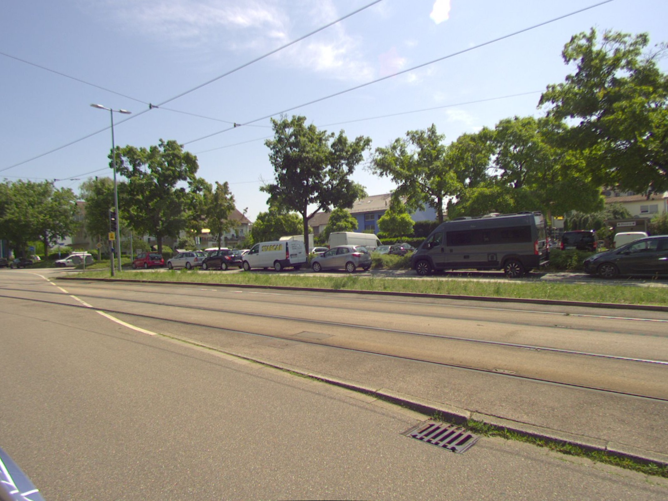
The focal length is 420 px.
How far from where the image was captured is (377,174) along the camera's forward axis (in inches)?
925

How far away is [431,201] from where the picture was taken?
22.5 meters

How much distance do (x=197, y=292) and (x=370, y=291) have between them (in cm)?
690

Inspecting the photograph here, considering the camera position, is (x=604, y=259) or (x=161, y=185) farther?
(x=161, y=185)

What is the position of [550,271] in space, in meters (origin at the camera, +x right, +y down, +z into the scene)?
(9.49, 0.88, 18.49)

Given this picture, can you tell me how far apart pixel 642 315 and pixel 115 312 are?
39.3ft

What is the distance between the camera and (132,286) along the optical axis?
19.3 meters

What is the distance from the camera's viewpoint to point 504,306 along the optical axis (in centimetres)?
932

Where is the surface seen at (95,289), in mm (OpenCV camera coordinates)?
(-10646, 1687, 18377)

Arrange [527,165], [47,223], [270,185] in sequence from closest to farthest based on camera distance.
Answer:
[270,185] < [527,165] < [47,223]

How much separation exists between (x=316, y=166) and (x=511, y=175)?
25.4m

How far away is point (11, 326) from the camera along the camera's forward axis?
895 cm

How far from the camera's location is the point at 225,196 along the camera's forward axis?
3552 cm

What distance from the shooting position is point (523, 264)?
17.3m

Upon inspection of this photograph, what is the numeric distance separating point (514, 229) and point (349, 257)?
8.79 meters

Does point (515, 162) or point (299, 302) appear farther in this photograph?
point (515, 162)

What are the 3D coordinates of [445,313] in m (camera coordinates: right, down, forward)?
(2.33, 1.28, 8.76)

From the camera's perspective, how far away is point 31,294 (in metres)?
17.0

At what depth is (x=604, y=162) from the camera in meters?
17.2

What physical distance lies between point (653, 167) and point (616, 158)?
1.31 metres

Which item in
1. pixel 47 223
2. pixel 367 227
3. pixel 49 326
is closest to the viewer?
pixel 49 326

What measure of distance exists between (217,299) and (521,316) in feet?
28.4

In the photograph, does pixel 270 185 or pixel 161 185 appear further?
pixel 161 185
